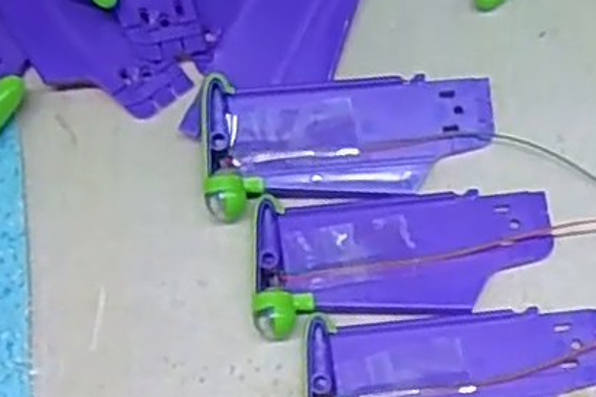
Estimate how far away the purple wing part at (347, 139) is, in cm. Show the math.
Edge pixels: (202, 137), (491, 137)
Physical size ≈ 9.0 cm
Size in pixels = 491 - 202 = 289 px
Focal length ≈ 850 px
Distance = focal length * physical size / size in pixels = 850 * 9.0 / 289 = 26.5 cm
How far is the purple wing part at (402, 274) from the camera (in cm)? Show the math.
Edge pixels: (254, 266), (548, 255)
Physical size ≈ 8.8 cm
Size in pixels = sqrt((548 - 254)^2 + (266 - 255)^2) = 294 px
Distance = focal length * physical size / size in pixels = 850 * 8.8 / 294 = 25.4 cm
